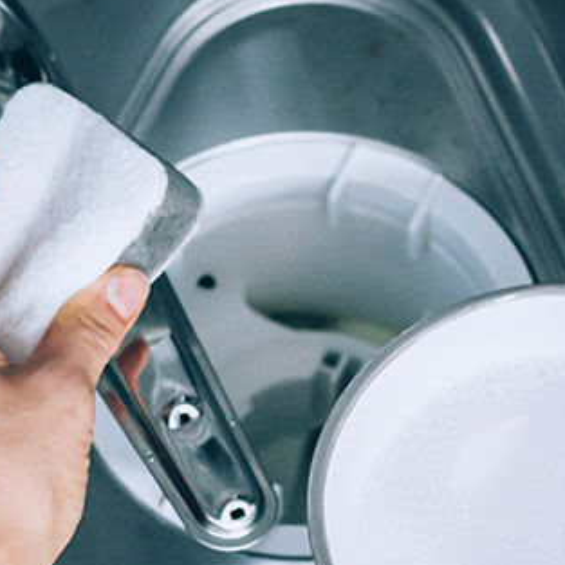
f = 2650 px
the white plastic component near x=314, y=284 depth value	38.4 inches.
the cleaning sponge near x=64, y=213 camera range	34.0 inches.
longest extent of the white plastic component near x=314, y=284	6.4 inches.
